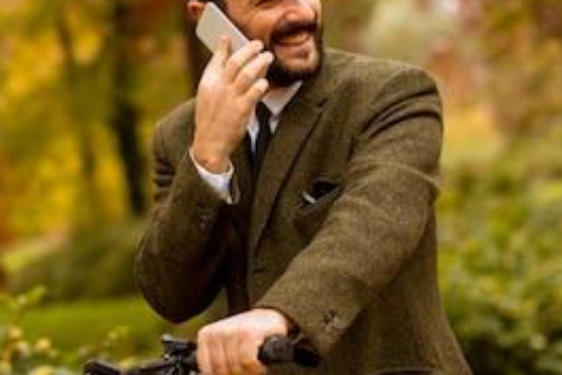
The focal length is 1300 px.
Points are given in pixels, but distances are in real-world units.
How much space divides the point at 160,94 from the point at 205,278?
14.1 meters

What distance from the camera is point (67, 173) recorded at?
70.2 ft

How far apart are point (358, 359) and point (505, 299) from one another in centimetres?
601

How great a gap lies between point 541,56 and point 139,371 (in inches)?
658

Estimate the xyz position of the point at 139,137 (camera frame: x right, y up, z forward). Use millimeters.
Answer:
(-2193, 774, 19993)

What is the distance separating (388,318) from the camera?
2.16 m

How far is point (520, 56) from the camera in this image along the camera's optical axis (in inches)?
745

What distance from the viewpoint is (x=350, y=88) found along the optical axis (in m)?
2.22

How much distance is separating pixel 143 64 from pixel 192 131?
15053 millimetres

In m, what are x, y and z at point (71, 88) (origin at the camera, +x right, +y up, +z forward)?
(-2.96, 1.40, 18.17)

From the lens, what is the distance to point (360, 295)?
6.32 feet

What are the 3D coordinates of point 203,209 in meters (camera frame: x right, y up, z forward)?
(-0.13, -0.04, 2.12)

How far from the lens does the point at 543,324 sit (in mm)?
8141

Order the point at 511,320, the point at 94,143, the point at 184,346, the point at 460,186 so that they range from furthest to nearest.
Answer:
1. the point at 94,143
2. the point at 460,186
3. the point at 511,320
4. the point at 184,346

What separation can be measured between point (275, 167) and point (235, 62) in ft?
0.86

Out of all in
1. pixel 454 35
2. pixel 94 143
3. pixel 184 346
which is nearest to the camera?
pixel 184 346

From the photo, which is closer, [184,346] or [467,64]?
[184,346]

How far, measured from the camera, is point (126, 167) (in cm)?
1985

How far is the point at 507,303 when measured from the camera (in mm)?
7982

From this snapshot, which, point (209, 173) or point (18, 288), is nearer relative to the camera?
point (209, 173)

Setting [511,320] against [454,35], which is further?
[454,35]

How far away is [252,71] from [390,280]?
40cm

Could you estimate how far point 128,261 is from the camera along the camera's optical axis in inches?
701
